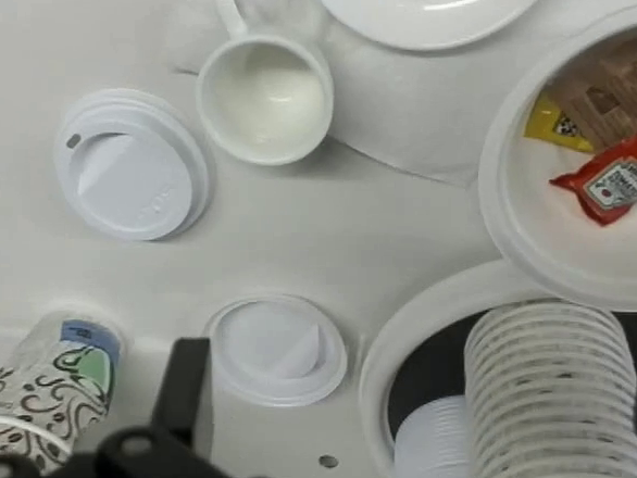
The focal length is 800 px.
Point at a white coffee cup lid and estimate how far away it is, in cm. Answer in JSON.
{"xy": [130, 162], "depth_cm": 44.0}
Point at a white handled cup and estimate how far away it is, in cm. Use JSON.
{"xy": [266, 75], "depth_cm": 39.1}
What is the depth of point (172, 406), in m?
0.13
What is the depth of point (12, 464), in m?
0.11
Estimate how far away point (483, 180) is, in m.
0.36
